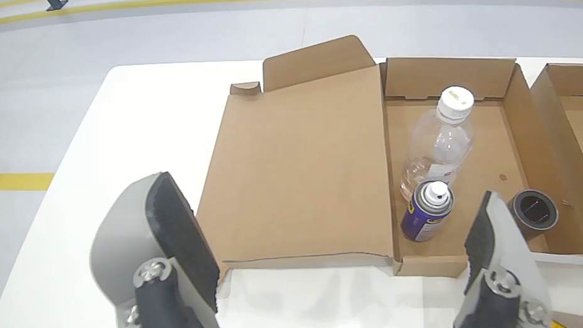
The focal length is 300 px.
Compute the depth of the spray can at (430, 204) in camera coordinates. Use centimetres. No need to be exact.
31
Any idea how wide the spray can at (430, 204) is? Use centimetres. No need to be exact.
4
